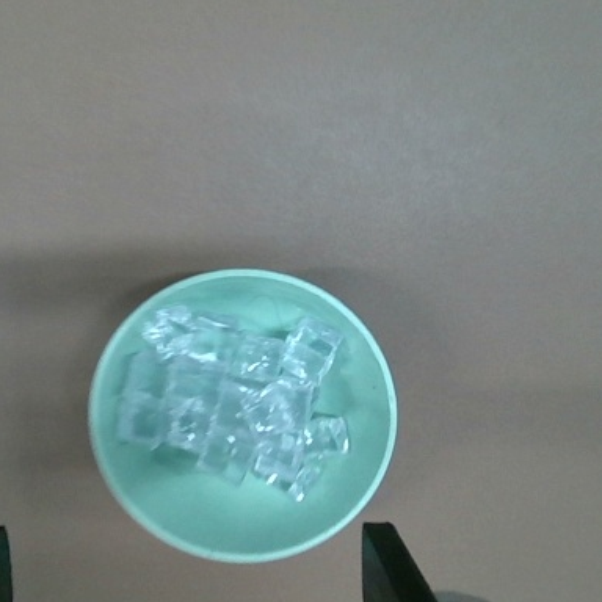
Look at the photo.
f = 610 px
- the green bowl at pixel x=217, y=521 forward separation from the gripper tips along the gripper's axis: 13 cm
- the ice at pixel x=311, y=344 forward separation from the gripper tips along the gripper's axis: 13 cm
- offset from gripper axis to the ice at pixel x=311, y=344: 5 cm right and 3 cm up
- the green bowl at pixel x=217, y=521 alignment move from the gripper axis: 1 cm right and 6 cm down
